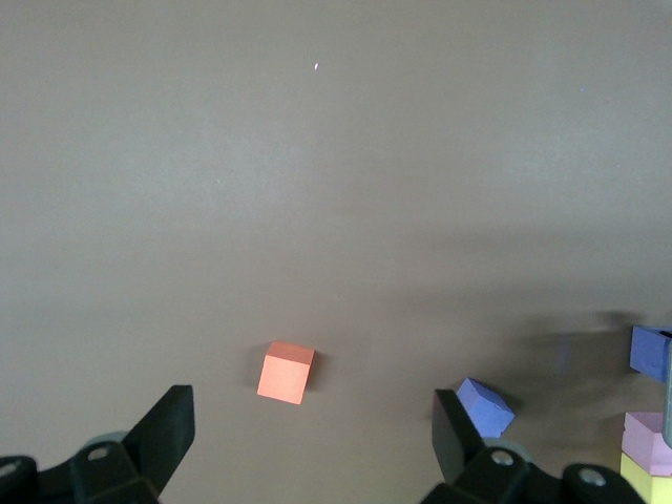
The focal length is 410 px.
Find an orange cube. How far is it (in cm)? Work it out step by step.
Location: (288, 361)
Edge pixels: (278, 400), (292, 345)
Apparent size = √((292 - 278)² + (400 - 345)²) = 57 px
Actual size ≈ 7.8 cm
Distance from the camera = focal length · actual size / apparent size = 410 · 7.8 / 57 = 56.1 cm
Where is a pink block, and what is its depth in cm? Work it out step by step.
Location: (645, 446)
Edge pixels: (646, 412), (646, 471)
Apparent size = 471 - 412 = 59 px
Actual size ≈ 8.0 cm
Distance from the camera = focal length · actual size / apparent size = 410 · 8.0 / 59 = 55.6 cm
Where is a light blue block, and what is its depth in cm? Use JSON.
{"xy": [488, 412], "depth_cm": 54.9}
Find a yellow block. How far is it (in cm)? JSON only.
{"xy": [654, 488], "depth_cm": 55.6}
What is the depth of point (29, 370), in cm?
62.7
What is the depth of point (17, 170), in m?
0.583
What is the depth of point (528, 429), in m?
0.613
